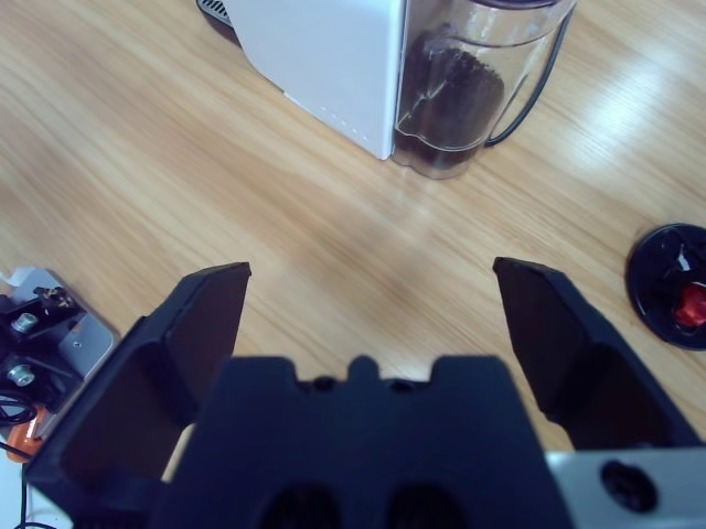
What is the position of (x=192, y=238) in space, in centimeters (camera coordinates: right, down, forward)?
(-15.4, -3.8, 29.7)

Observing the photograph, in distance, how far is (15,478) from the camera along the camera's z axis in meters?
0.26

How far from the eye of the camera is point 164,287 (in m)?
0.29

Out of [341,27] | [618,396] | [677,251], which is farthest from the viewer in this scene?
[677,251]

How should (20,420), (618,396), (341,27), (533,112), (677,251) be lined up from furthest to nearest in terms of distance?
(533,112) → (677,251) → (20,420) → (341,27) → (618,396)

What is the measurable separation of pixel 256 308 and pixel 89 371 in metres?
0.14

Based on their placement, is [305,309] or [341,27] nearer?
[341,27]

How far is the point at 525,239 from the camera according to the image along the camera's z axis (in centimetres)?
29.1

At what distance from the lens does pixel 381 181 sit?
0.30m

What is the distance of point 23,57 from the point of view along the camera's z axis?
34.3 centimetres

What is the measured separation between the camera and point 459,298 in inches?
11.13

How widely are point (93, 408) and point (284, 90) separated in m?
0.34

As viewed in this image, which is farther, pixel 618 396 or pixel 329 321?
pixel 329 321

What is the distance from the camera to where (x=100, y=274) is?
293mm

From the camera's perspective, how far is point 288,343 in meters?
0.28

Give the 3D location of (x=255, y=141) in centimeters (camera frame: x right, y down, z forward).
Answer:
(-10.2, -13.3, 31.5)

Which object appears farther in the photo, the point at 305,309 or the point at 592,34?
the point at 592,34

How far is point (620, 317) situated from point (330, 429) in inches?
12.65

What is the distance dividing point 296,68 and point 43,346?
30.9 centimetres

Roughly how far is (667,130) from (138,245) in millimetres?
511

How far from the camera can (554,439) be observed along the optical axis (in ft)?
0.81

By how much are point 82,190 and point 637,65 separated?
56.2 cm

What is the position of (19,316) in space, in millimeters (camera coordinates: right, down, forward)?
(-273, 29, 253)
